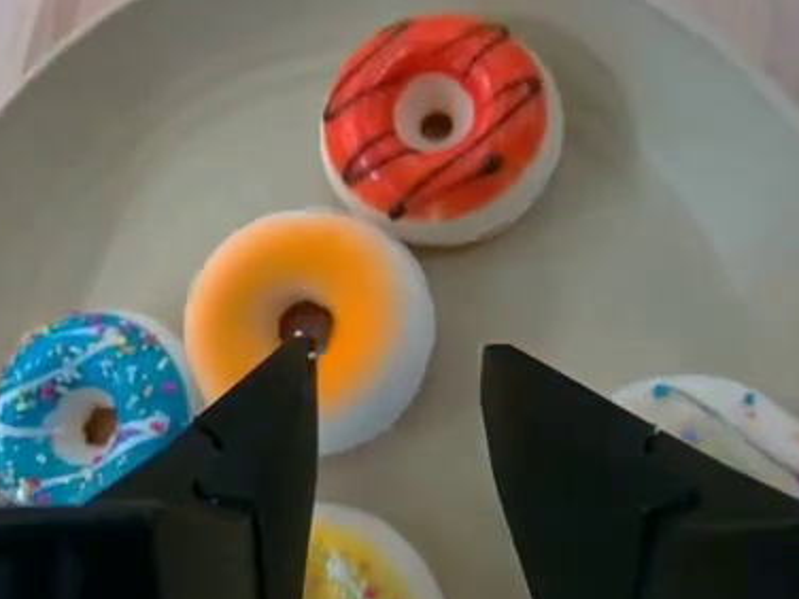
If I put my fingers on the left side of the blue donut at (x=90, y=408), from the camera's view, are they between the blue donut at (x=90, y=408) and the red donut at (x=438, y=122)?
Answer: no
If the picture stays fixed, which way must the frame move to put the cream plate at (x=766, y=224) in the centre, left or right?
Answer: right
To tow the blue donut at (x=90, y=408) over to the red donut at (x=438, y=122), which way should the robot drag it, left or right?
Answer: right
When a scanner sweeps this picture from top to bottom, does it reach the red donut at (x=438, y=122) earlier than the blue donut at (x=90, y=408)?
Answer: yes
